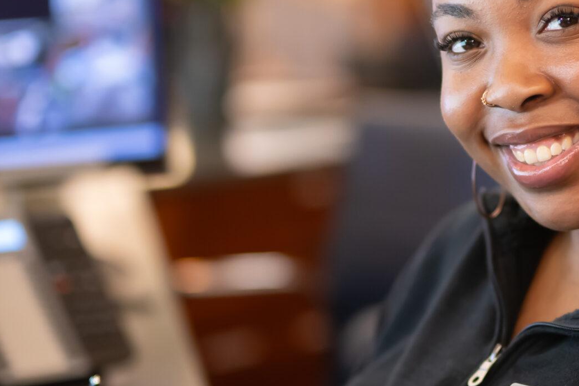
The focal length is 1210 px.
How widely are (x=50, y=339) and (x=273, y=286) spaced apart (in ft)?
5.76

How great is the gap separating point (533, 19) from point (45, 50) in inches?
38.4

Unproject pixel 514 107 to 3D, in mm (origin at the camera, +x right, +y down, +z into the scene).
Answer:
(175, -67, 932)

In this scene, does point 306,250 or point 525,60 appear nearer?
point 525,60

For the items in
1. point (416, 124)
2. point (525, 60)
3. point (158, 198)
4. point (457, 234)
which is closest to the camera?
point (525, 60)

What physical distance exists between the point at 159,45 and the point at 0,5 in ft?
0.82

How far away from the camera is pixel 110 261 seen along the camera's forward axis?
193 centimetres

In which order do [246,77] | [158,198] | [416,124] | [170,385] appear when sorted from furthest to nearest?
[246,77], [158,198], [416,124], [170,385]

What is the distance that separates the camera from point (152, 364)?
157cm

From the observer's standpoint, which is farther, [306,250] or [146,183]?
[306,250]

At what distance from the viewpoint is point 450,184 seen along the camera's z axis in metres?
2.26

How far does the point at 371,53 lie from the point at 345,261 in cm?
104

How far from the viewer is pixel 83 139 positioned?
177 cm

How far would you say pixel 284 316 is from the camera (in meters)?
3.29

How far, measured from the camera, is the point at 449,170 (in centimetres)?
225

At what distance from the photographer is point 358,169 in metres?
2.41

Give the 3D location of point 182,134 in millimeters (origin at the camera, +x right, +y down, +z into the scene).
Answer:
(-276, -152, 3118)

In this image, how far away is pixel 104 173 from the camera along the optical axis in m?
1.81

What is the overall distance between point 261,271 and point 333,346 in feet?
2.56

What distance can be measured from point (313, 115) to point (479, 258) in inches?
105

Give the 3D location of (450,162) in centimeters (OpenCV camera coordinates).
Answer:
(30, -6, 225)

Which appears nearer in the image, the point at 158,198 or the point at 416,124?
the point at 416,124

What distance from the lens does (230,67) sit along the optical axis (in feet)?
9.94
